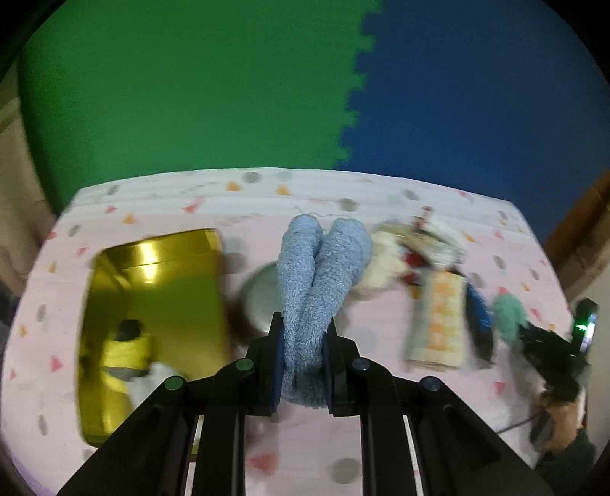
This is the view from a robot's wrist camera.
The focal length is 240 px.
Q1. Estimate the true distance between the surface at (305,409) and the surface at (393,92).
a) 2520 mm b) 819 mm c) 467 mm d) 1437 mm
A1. c)

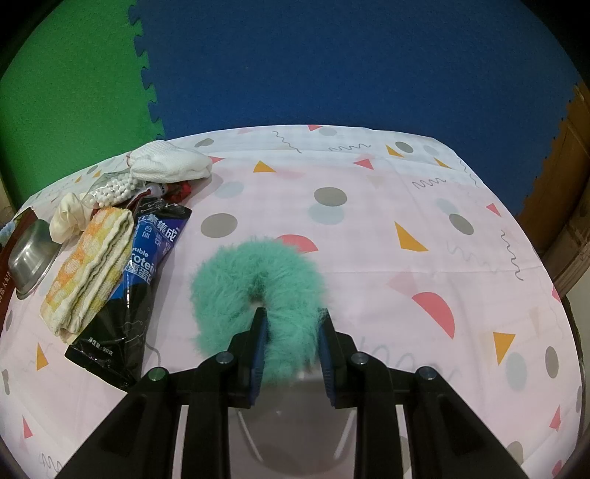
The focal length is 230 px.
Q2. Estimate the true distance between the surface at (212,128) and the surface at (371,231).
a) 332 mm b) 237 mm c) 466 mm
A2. a)

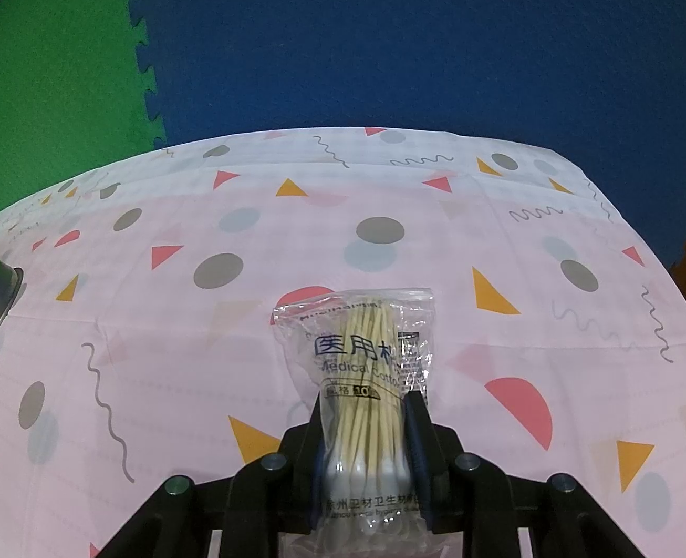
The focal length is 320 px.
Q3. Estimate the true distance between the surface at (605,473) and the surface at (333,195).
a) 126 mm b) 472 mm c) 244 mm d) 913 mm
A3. c)

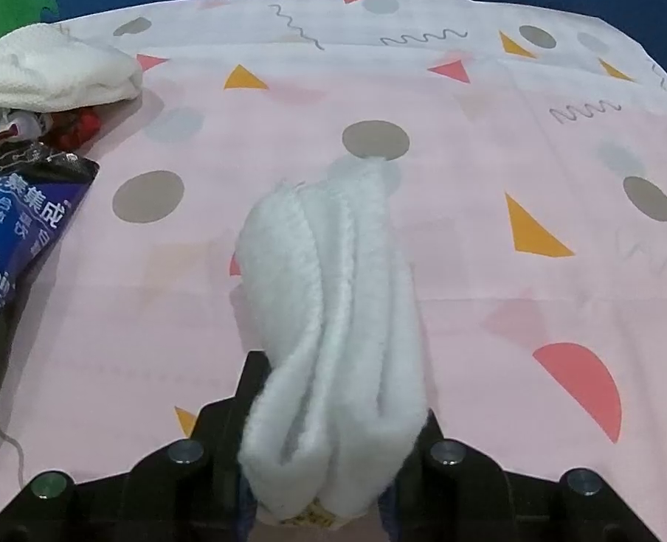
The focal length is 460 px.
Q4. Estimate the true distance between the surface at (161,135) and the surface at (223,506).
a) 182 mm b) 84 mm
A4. a)

